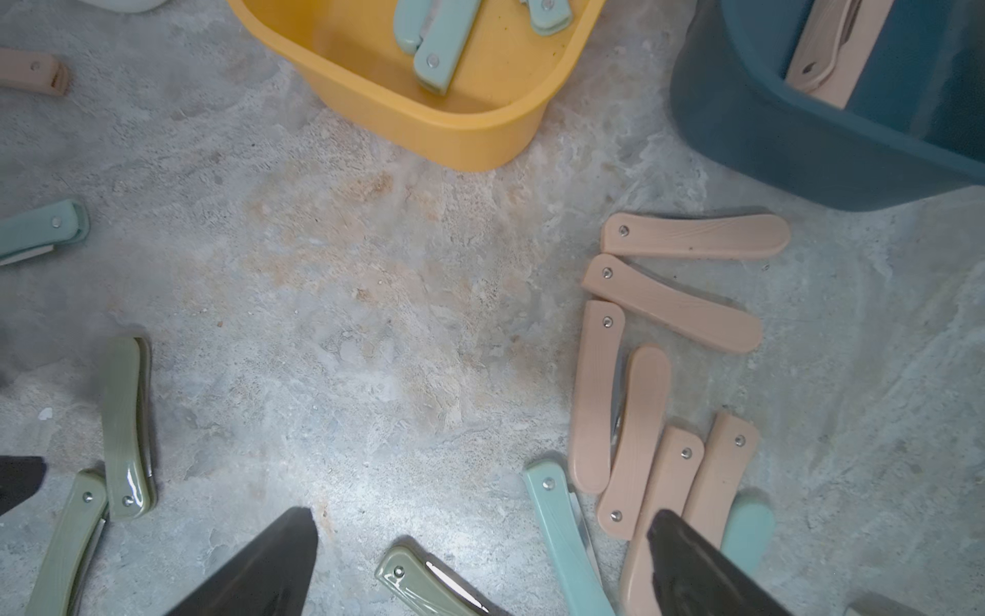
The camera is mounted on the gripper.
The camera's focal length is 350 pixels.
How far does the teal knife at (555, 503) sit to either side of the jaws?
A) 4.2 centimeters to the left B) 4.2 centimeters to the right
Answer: B
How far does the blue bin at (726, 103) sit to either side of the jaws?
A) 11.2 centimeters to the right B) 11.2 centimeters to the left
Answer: A
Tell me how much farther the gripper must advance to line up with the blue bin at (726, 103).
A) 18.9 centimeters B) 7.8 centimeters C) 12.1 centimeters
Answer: C
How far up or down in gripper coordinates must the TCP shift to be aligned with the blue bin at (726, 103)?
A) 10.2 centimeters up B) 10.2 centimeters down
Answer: A
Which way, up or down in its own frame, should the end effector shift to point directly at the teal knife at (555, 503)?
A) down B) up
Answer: A
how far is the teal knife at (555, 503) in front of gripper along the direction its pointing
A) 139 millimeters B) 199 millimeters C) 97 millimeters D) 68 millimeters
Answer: D
